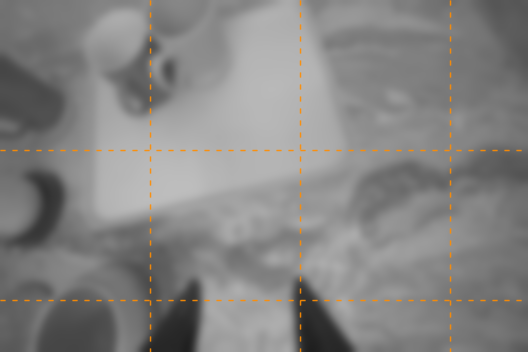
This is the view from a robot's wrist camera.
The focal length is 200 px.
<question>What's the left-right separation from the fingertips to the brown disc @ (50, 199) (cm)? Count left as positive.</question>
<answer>29.4</answer>
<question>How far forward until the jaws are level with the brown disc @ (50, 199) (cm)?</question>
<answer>20.0</answer>
